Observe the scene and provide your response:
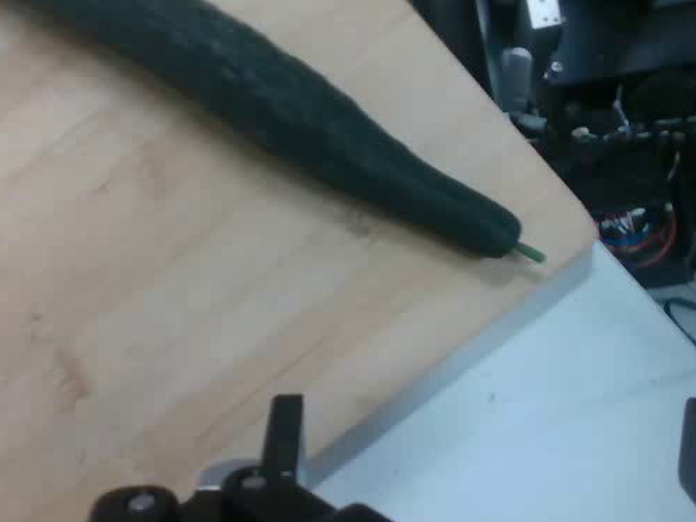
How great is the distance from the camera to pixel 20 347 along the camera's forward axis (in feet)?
1.08

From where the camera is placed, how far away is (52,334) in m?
0.33

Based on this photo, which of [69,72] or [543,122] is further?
[543,122]

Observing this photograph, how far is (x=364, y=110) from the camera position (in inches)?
13.20

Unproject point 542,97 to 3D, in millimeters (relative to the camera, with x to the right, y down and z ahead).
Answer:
(151, -127, 663)

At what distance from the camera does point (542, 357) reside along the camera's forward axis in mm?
363

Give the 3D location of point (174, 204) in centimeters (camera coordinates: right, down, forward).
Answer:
(-6.8, -2.3, 33.6)

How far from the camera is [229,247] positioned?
1.084 feet

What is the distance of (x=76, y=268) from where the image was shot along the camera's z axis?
1.096 feet

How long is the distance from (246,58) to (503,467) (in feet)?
0.65

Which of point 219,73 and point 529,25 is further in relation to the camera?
point 529,25

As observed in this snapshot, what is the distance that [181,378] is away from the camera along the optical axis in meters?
0.32

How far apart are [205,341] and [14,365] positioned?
75 millimetres

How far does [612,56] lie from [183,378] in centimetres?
45.2

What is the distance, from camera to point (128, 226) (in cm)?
33.6

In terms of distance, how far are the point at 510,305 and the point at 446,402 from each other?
65 mm

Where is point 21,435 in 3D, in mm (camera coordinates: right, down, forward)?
(-123, 66, 323)

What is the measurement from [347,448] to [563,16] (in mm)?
433

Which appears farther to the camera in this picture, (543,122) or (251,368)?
(543,122)

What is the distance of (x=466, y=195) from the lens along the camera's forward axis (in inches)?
12.18

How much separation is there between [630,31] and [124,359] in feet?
1.56
